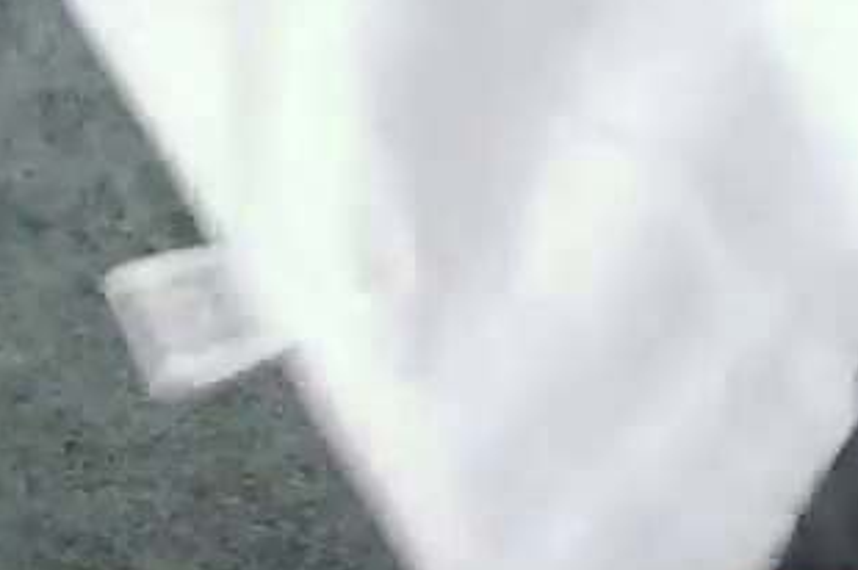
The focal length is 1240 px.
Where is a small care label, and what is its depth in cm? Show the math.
Pixel: (192, 333)
Opposite edges: (160, 256), (223, 382)
Size in pixels = √((223 - 160)² + (382 - 256)²) = 141 px
Actual size ≈ 2.3 cm
Distance = focal length × actual size / size in pixels = 1240 × 2.3 / 141 = 20.2 cm
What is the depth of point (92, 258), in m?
0.21
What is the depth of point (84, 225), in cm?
20.4
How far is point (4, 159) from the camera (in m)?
0.20
